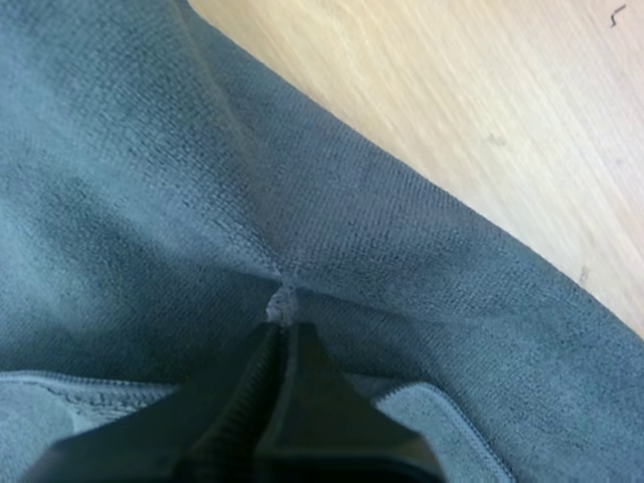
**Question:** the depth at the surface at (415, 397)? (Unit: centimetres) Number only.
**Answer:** 16.8

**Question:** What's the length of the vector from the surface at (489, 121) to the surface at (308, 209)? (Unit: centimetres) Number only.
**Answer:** 8.9

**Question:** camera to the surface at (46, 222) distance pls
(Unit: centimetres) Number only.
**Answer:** 15.9

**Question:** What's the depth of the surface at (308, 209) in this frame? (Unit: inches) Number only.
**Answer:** 6.0

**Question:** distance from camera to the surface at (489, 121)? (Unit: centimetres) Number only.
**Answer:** 16.9

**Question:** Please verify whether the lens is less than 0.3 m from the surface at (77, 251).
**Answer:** Yes

